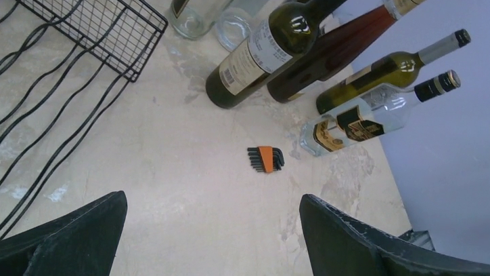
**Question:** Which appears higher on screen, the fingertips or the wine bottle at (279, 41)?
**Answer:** The wine bottle at (279, 41).

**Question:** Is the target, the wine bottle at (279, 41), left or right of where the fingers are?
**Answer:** Right.

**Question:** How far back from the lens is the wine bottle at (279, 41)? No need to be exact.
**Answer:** About 378 mm.

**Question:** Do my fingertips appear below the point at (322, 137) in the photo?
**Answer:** Yes.

